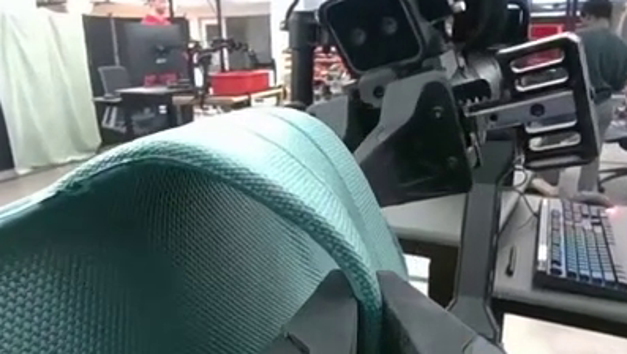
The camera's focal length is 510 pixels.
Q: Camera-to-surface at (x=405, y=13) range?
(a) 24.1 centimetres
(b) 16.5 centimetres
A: (a) 24.1 centimetres
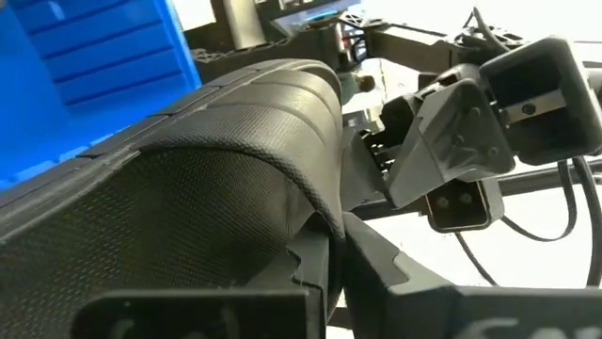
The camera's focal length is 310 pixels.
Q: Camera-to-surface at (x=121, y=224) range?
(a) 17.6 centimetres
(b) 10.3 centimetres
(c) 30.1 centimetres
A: (b) 10.3 centimetres
